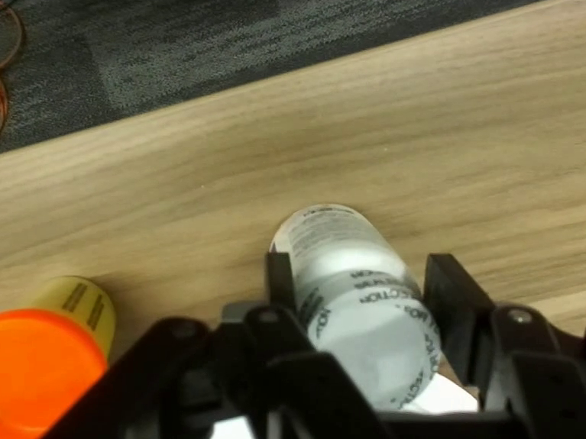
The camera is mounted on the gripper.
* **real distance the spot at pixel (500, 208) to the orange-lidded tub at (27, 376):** 19.1 cm
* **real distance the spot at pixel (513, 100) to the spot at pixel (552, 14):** 3.4 cm
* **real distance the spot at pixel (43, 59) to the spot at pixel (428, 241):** 120.8 cm
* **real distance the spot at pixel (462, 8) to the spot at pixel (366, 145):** 117.8 cm
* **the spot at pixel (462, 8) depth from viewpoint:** 126.2 cm
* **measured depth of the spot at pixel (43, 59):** 121.3 cm
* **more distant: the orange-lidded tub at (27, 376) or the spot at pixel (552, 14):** The spot at pixel (552, 14)
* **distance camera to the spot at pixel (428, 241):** 23.9 cm
